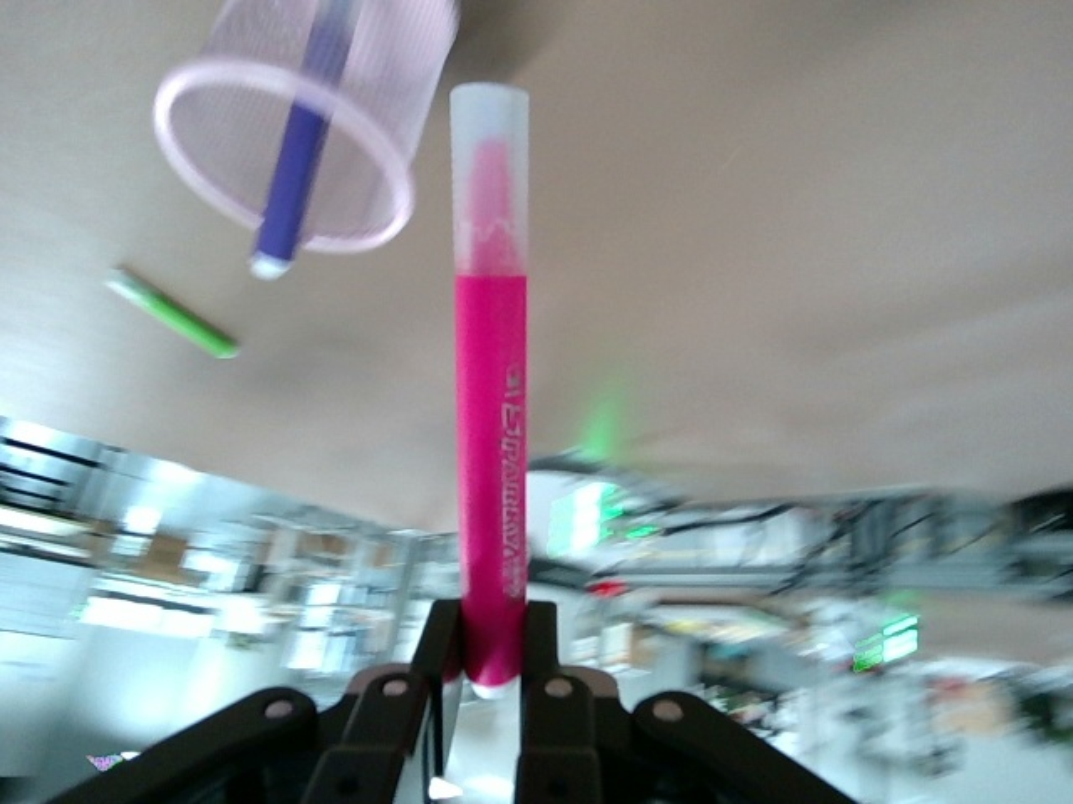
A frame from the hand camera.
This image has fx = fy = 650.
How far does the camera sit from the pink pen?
128 mm
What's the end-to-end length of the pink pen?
125 mm
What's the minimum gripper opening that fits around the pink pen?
14 mm
